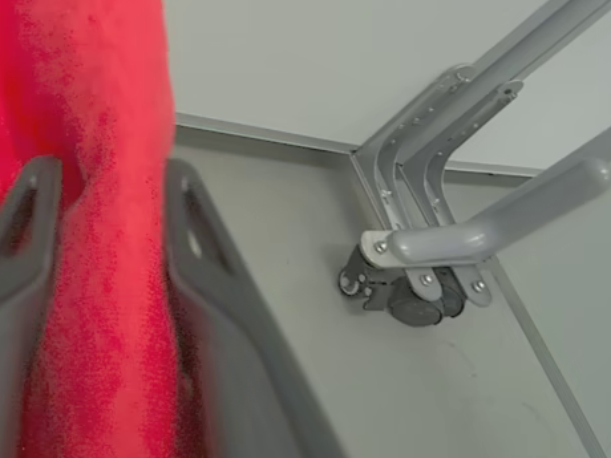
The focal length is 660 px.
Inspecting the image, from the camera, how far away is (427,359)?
2.683 ft

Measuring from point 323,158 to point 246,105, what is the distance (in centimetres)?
16.7

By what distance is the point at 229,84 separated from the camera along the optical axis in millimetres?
732

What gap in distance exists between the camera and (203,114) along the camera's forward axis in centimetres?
76.9

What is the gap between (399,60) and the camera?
80.6 cm

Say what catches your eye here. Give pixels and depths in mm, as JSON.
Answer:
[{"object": "bracket", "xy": [435, 254], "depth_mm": 786}]

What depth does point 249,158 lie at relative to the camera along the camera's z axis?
0.822 m

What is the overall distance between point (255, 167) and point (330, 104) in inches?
4.88

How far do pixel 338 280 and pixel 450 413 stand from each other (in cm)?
17.7

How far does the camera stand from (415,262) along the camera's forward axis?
783 mm

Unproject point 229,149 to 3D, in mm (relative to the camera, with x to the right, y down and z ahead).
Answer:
(-91, -99, 808)

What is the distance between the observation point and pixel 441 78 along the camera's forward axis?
0.829 meters

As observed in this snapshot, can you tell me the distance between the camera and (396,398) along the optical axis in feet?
2.508

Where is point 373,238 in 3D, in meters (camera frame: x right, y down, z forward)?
(0.071, 0.008, 0.771)
